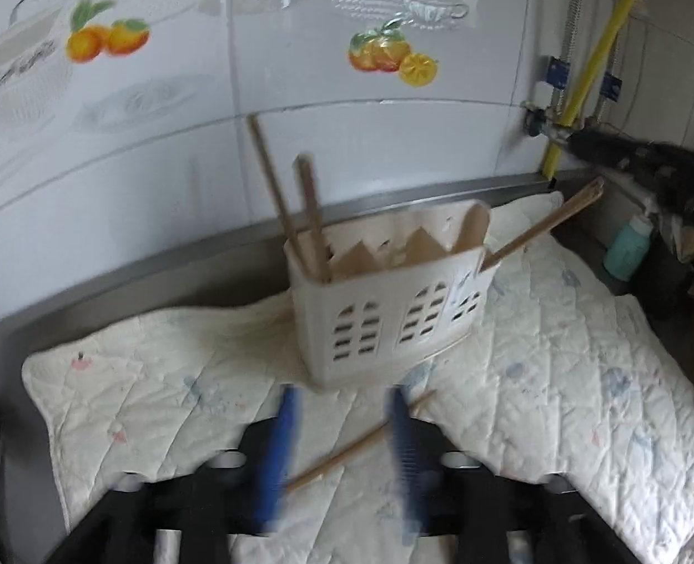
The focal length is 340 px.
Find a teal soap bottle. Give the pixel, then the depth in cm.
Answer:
(629, 244), 43.7 cm

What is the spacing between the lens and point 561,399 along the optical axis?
308 mm

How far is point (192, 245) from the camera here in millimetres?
300

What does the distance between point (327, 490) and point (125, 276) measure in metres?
0.264

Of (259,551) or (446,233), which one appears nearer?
(259,551)

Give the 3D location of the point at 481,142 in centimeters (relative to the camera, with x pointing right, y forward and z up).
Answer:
(16.9, 38.5, 17.8)

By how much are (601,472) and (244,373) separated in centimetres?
39.3

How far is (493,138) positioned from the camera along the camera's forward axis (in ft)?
1.274

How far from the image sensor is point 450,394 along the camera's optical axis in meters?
0.317

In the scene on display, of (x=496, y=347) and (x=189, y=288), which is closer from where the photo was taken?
(x=189, y=288)

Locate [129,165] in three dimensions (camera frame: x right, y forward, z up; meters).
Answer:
(-0.176, 0.227, 0.099)

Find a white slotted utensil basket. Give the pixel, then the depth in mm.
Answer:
(390, 311), 263 mm

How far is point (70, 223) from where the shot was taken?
22.3cm

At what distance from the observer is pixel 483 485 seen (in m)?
0.062

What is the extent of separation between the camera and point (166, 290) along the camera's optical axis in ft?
0.958

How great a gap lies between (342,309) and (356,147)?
17.1 cm

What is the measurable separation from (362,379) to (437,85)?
311 mm

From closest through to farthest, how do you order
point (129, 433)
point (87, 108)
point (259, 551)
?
point (87, 108)
point (259, 551)
point (129, 433)

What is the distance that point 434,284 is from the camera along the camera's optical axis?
26.3 centimetres

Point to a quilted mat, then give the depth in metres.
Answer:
(562,372), 0.333 metres
